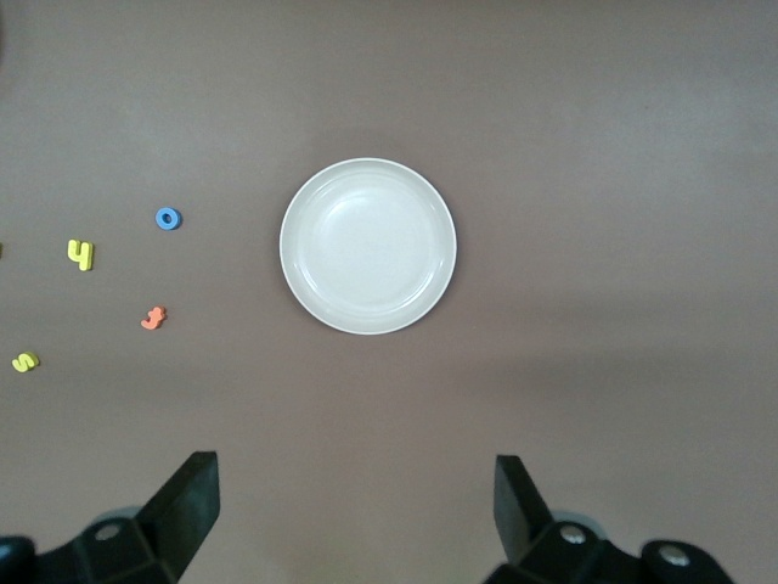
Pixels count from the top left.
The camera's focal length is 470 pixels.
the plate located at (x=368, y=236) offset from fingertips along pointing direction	39.4 cm
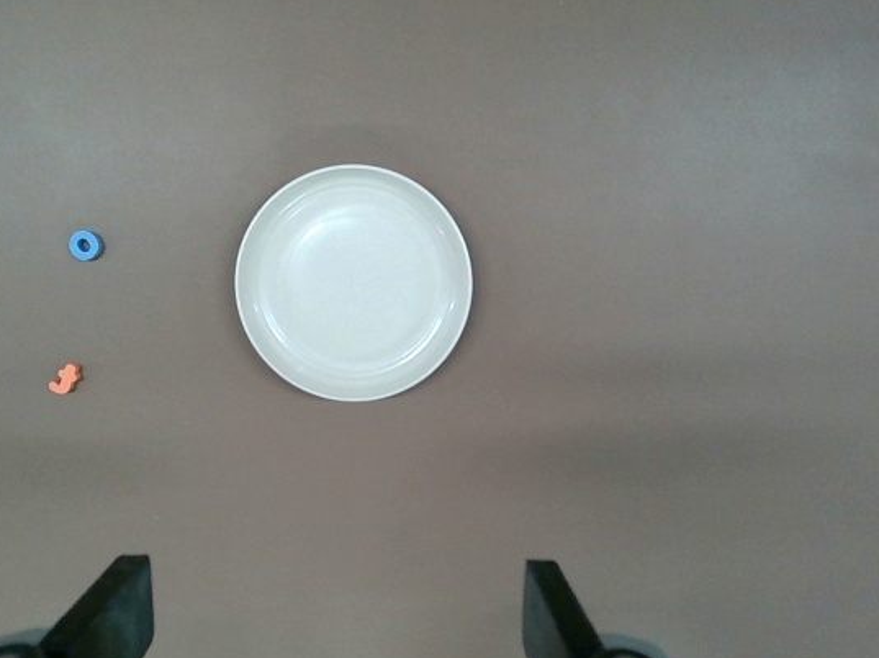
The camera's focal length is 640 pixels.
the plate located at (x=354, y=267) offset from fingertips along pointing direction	39.5 cm
